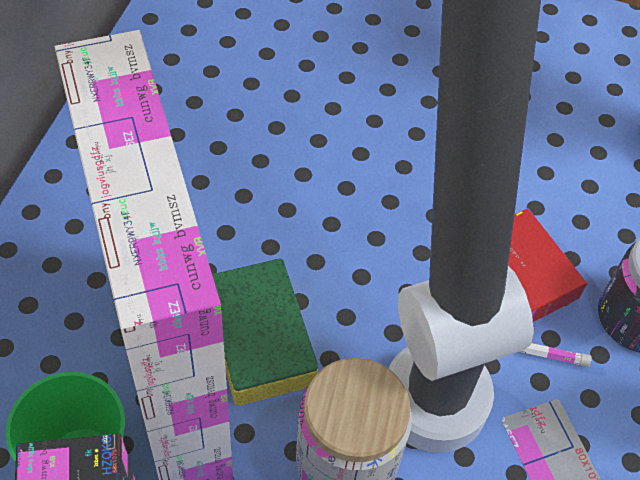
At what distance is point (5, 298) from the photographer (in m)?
0.882

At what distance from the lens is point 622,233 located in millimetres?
949

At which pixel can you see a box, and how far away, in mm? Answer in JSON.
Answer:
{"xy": [151, 255], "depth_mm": 564}

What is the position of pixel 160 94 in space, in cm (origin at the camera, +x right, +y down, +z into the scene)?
(-15.8, -14.4, 101.2)

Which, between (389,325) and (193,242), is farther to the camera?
(389,325)

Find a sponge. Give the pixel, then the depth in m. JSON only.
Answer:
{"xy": [263, 333], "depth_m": 0.835}

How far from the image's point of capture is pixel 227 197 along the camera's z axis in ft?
3.115

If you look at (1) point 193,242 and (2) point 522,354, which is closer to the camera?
(1) point 193,242

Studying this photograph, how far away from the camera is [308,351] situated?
32.62 inches

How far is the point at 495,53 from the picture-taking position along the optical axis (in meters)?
0.537

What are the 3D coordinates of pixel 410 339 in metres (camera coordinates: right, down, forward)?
(0.065, 0.071, 0.733)

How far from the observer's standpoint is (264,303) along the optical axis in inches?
33.48

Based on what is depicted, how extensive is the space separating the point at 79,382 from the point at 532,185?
18.23 inches

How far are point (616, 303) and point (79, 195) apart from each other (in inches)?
19.19

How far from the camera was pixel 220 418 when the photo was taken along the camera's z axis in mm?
680

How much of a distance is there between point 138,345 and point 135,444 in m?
0.282

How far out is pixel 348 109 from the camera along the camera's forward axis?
101.3cm

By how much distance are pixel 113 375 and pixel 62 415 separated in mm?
64

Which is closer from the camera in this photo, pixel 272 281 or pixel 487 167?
pixel 487 167
